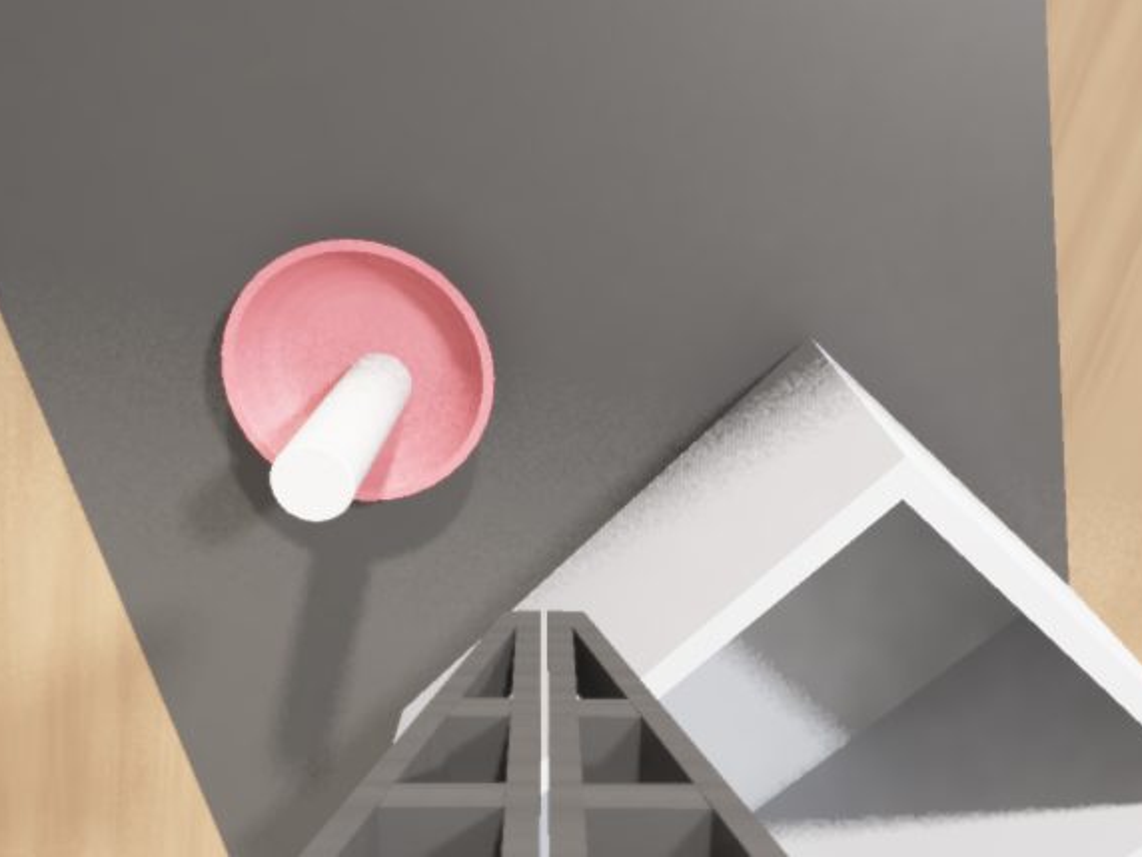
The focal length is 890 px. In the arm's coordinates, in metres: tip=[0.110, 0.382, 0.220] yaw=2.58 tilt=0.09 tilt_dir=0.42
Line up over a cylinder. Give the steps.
Cylinder: pixel (340, 440)
Going straight down, the gripper lands at: (572, 303)
Gap right in the image ~ -0.054 m
Gap up in the image ~ -0.016 m
Image right, in the arm's axes = (cos(yaw), sin(yaw)) = (cos(2.58), sin(2.58)) = (-0.846, 0.533)
Image up, in the arm's axes = (-sin(yaw), cos(yaw)) = (-0.533, -0.846)
Move = gap right * image right + gap up * image up = -0.054 * (-0.846, 0.533) + (-0.016) * (-0.533, -0.846) = (0.054, -0.015) m
Goal = tip + move = (0.110, 0.382) + (0.054, -0.015) = (0.164, 0.367) m
Length of the move = sqrt(0.054**2 + (-0.015)**2) = 0.056 m
Lined up to begin with (within 0.02 m)? 0.056 >= 0.02, so no
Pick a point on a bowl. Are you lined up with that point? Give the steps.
Bowl: pixel (344, 324)
Going straight down, the gripper lands at: (572, 303)
Gap right in the image ~ -0.070 m
Gap up in the image ~ -0.006 m
Image right, in the arm's axes = (cos(yaw), sin(yaw)) = (cos(2.58), sin(2.58)) = (-0.846, 0.533)
Image up, in the arm's axes = (-sin(yaw), cos(yaw)) = (-0.533, -0.846)
Move = gap right * image right + gap up * image up = -0.070 * (-0.846, 0.533) + (-0.006) * (-0.533, -0.846) = (0.062, -0.032) m
Goal = tip + move = (0.110, 0.382) + (0.062, -0.032) = (0.172, 0.350) m
Length of the move = sqrt(0.062**2 + (-0.032)**2) = 0.070 m
Lined up (within 0.02 m)? 0.070 >= 0.02, so no
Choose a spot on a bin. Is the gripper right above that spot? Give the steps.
Bin: pixel (869, 646)
Going straight down, the gripper lands at: (572, 303)
Gap right in the image ~ 0.101 m
Gap up in the image ~ -0.115 m
Image right, in the arm's axes = (cos(yaw), sin(yaw)) = (cos(2.58), sin(2.58)) = (-0.846, 0.533)
Image up, in the arm's axes = (-sin(yaw), cos(yaw)) = (-0.533, -0.846)
Move = gap right * image right + gap up * image up = 0.101 * (-0.846, 0.533) + (-0.115) * (-0.533, -0.846) = (-0.024, 0.151) m
Goal = tip + move = (0.110, 0.382) + (-0.024, 0.151) = (0.086, 0.533) m
Length of the move = sqrt((-0.024)**2 + 0.151**2) = 0.153 m
Lined up (within 0.02 m)? 0.153 >= 0.02, so no
